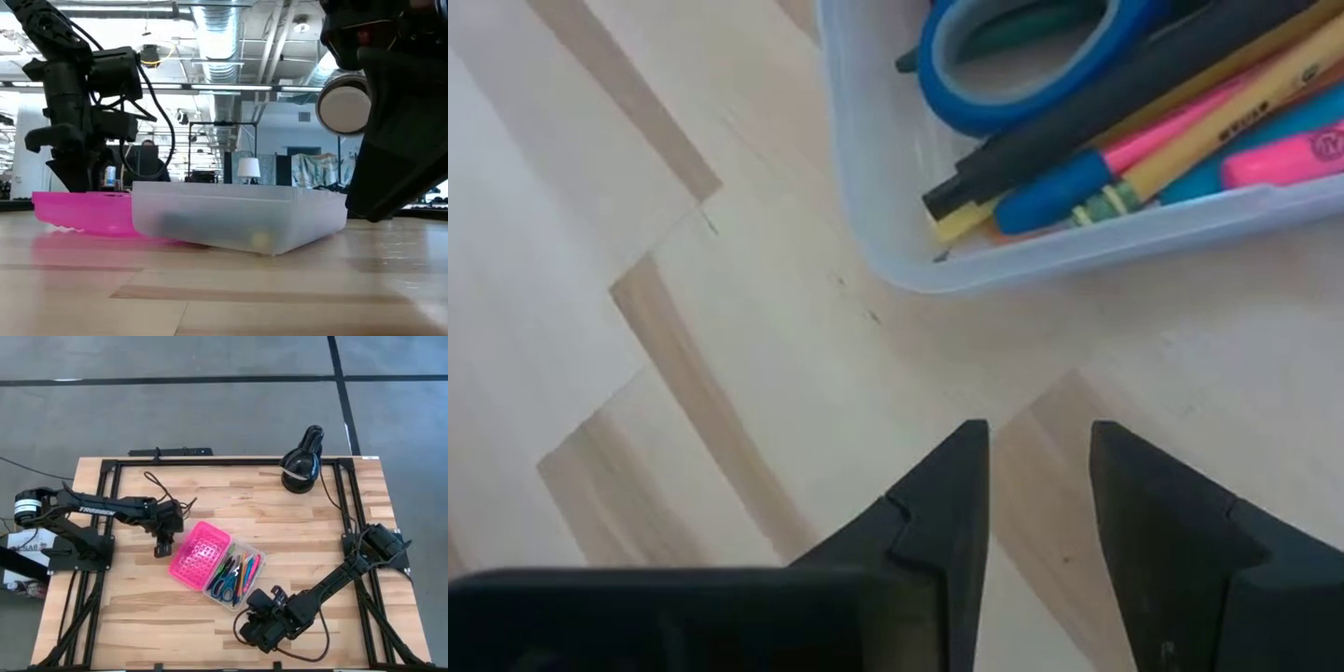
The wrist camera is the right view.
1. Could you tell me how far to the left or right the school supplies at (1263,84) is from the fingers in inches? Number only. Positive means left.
-1.7
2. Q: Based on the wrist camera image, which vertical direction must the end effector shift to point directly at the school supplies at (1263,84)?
up
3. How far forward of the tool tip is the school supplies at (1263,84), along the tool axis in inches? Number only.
1.2
